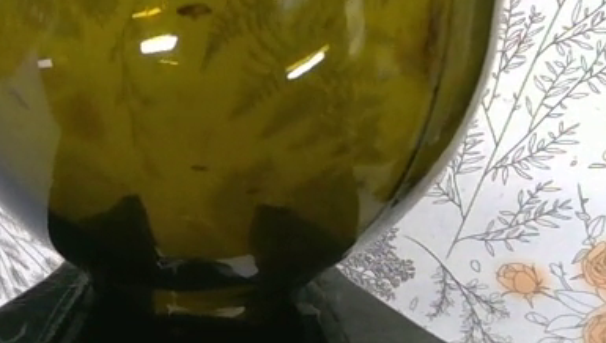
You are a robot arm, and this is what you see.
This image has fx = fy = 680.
Weighing pixel [553, 121] against pixel [295, 210] for camera distance, the nearer is pixel [295, 210].
From the lens, pixel [356, 106] is about 2.8 in away.
From where the picture was taken, pixel [329, 329] is about 3.5 in away.
Measured from the camera, pixel [38, 62] is 2.4 in away.
The estimated depth of pixel [381, 79] from the camera is 2.8 in.
From where the picture was taken, pixel [273, 139] is about 2.7 in away.
